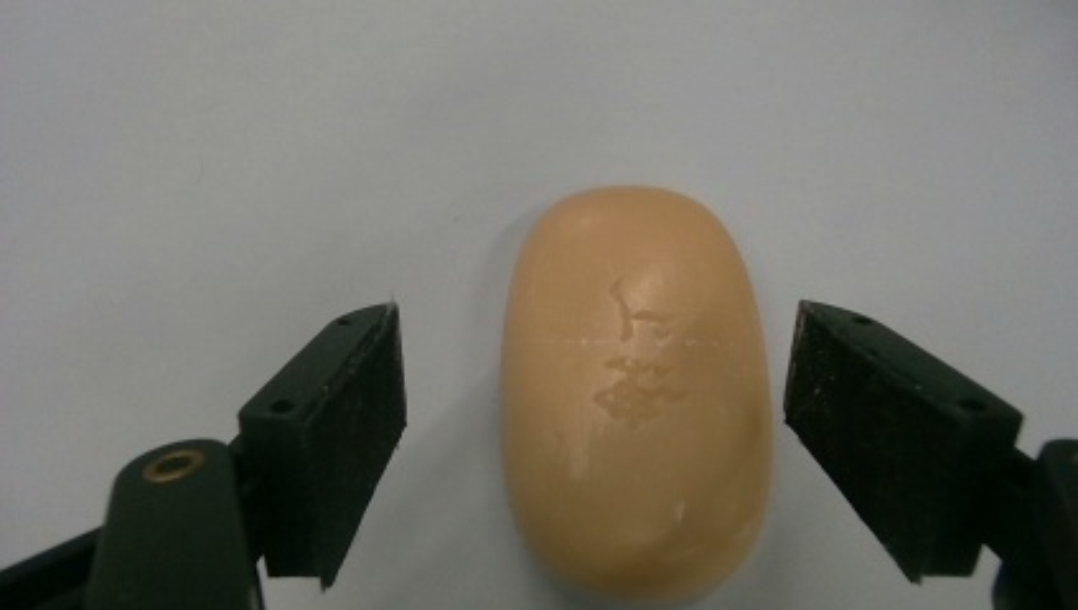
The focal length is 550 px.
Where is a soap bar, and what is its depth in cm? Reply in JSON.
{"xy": [639, 405], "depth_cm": 10.9}
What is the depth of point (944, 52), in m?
0.168
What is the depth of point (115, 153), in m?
0.169
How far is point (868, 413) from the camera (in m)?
0.078
